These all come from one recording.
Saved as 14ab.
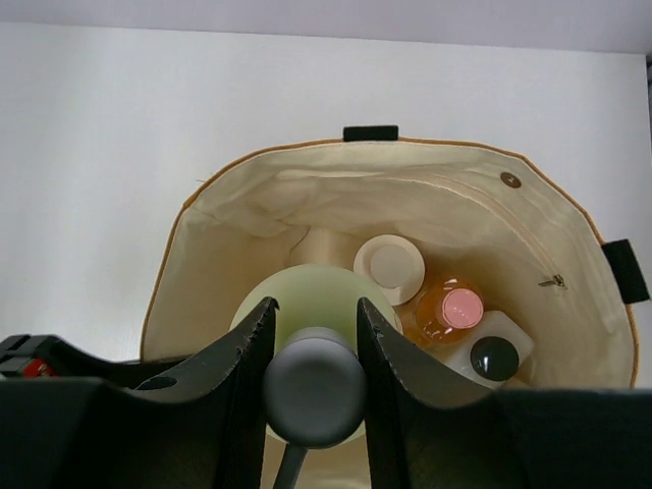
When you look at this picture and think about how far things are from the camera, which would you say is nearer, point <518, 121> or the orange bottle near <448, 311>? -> The orange bottle near <448, 311>.
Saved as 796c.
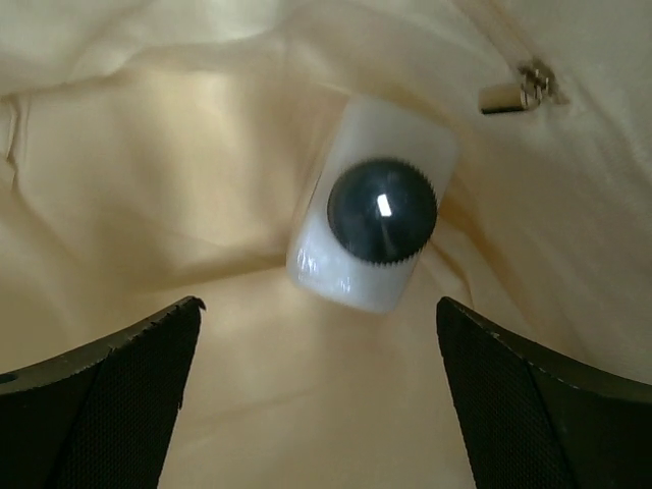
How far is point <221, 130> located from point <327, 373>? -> Approx. 202 mm.
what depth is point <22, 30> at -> Approx. 187 mm.
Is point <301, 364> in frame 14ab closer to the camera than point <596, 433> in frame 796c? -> No.
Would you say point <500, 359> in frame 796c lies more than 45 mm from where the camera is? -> Yes.
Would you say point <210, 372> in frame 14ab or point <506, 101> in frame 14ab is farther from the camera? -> Point <506, 101> in frame 14ab.
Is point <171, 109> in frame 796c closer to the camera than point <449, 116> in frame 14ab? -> Yes.
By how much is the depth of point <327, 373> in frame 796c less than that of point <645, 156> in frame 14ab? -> 210 mm.
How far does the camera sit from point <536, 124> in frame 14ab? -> Approx. 546 mm.
